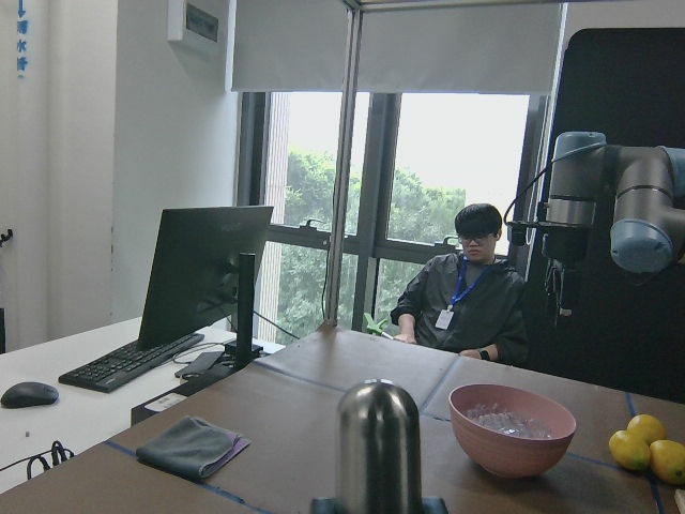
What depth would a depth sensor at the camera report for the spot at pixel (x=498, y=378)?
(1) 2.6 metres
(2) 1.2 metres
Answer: (2) 1.2 metres
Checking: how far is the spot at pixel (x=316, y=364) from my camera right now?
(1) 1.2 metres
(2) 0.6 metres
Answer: (1) 1.2 metres
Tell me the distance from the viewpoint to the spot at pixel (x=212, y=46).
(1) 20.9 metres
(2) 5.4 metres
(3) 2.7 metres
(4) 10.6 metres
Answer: (3) 2.7 metres
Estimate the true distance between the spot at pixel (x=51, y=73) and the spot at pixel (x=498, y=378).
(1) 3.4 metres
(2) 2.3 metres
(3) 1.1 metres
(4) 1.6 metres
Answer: (2) 2.3 metres
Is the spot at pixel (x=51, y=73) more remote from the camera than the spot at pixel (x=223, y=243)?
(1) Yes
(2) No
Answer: (1) Yes
